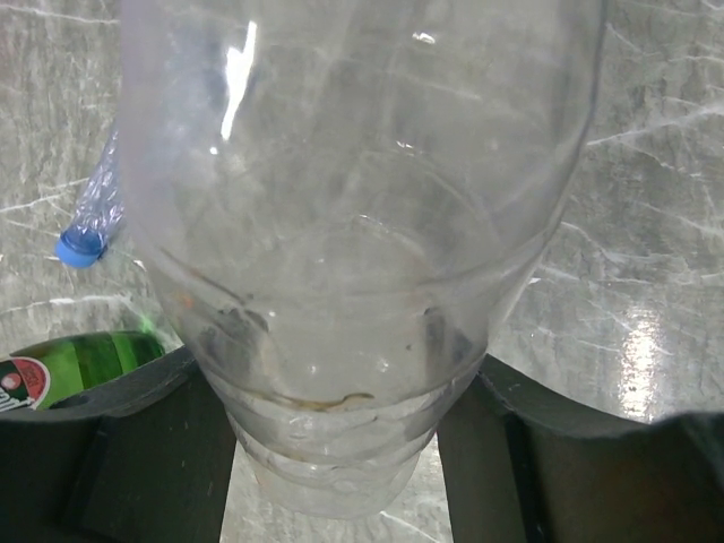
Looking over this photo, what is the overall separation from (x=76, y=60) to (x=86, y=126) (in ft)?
0.204

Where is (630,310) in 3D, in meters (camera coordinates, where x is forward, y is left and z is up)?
(0.258, -0.159, -0.021)

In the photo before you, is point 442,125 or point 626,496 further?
point 442,125

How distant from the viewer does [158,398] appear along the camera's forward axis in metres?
0.079

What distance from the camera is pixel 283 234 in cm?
29.7

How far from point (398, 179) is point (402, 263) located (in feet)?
0.188

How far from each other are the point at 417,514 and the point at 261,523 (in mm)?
129

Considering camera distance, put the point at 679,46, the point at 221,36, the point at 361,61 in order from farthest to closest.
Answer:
the point at 221,36 → the point at 361,61 → the point at 679,46

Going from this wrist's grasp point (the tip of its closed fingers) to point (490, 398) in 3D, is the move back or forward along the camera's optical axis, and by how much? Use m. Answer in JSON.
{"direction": "back", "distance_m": 0.068}

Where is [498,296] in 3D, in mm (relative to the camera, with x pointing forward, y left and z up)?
(286, -89, -15)

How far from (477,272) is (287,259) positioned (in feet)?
0.405

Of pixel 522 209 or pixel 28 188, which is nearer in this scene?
pixel 522 209

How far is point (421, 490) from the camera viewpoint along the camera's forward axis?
0.994ft

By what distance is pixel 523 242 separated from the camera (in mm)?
285

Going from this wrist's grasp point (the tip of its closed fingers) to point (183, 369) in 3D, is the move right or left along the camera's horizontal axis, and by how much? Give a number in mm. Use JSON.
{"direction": "left", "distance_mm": 32}

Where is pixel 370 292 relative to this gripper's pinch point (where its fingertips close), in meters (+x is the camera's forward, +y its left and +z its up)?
(0.131, -0.012, 0.006)

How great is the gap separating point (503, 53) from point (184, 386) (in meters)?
0.286

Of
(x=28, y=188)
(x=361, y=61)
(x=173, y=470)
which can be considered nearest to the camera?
(x=173, y=470)

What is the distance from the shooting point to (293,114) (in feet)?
1.014

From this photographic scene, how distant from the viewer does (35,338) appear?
0.429 meters

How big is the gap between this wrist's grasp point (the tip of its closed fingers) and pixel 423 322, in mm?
141

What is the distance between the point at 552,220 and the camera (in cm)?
27.8

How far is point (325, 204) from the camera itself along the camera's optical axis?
29.7 cm

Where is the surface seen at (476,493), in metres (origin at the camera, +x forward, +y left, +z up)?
(0.085, -0.023, -0.043)

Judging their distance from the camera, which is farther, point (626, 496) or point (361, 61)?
point (361, 61)

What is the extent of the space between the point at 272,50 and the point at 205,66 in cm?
6.4

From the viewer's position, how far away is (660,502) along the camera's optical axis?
1.52 inches
